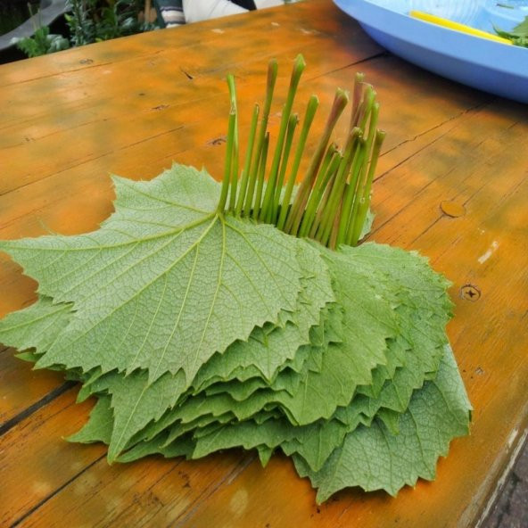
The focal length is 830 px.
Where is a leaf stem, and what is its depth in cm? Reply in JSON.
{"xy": [281, 138], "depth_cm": 40.2}
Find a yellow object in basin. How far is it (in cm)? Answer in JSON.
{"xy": [457, 26], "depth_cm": 74.2}
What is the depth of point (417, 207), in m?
0.558
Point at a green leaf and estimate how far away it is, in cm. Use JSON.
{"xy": [403, 448], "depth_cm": 37.9}
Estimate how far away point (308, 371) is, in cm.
37.0
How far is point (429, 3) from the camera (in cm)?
87.7
